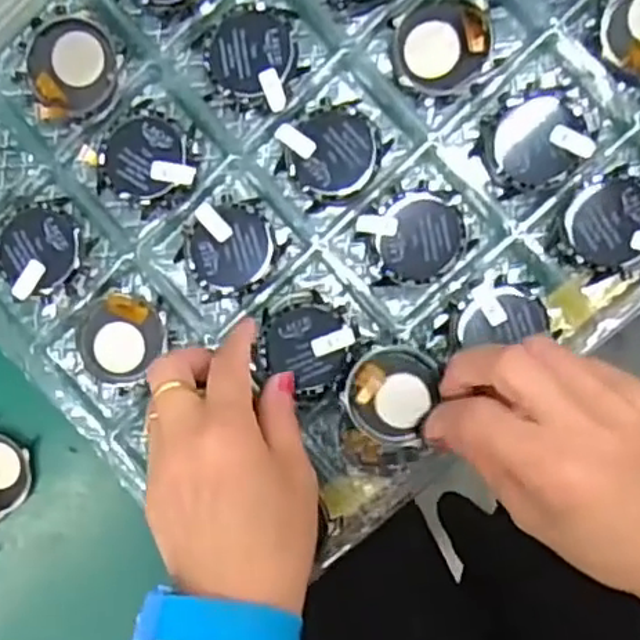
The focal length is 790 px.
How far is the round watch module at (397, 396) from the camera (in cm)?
36.3
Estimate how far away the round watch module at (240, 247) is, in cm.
38.3
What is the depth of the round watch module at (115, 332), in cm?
39.2
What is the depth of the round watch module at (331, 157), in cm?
37.5
